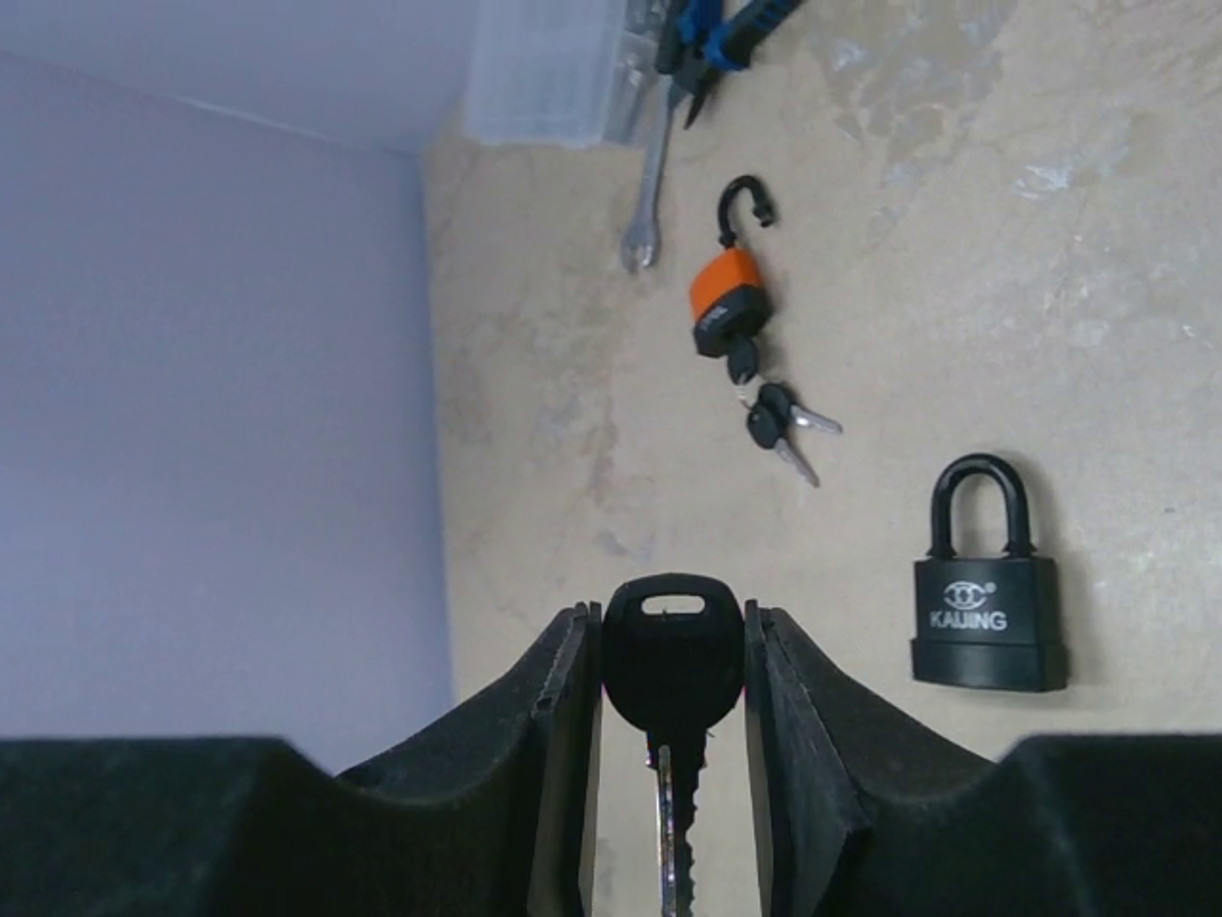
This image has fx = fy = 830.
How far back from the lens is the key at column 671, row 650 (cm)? 14.3cm
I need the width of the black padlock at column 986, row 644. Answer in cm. 5.2cm
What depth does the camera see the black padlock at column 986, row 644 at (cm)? 30.1cm
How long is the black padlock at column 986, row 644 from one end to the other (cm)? 8.7cm
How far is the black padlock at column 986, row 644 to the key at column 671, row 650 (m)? 0.196m
